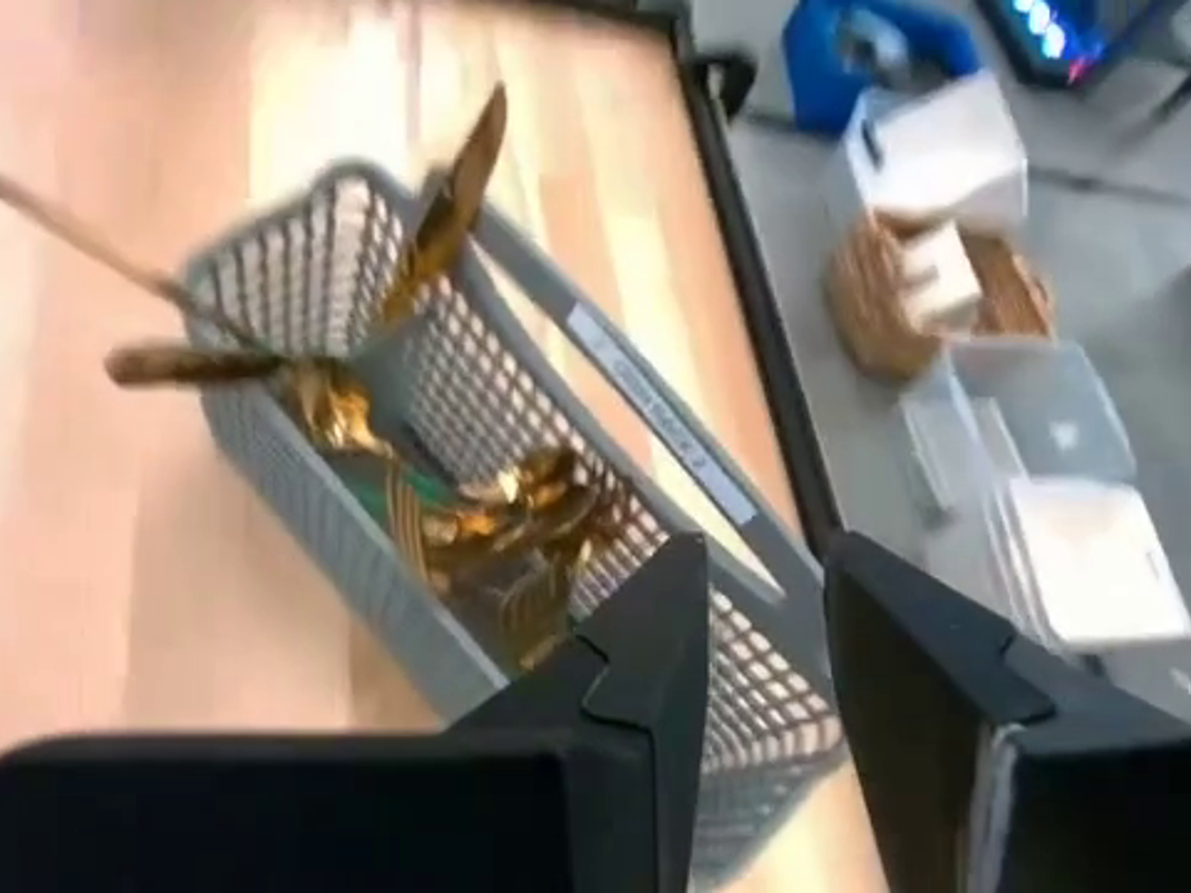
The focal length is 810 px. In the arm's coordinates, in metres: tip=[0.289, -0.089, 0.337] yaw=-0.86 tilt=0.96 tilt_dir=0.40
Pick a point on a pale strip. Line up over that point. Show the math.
Pale strip: pixel (638, 395)
Going straight down, the gripper lands at: (426, 825)
Offset right in the picture ≈ 0.028 m
Offset up in the picture ≈ 0.124 m
Picture right, in the arm's axes = (cos(yaw), sin(yaw)) = (cos(-0.86), sin(-0.86)) = (0.652, -0.758)
Picture up, in the arm's axes = (-sin(yaw), cos(yaw)) = (0.758, 0.652)
Move = offset right × picture right + offset up × picture up = 0.028 × (0.652, -0.758) + 0.124 × (0.758, 0.652) = (0.112, 0.060) m
New position = tip + move = (0.289, -0.089) + (0.112, 0.060) = (0.401, -0.029) m
Distance to move = √(0.112² + 0.060²) = 0.127 m
Lined up already (within 0.02 m)? 0.127 ≥ 0.02, so no
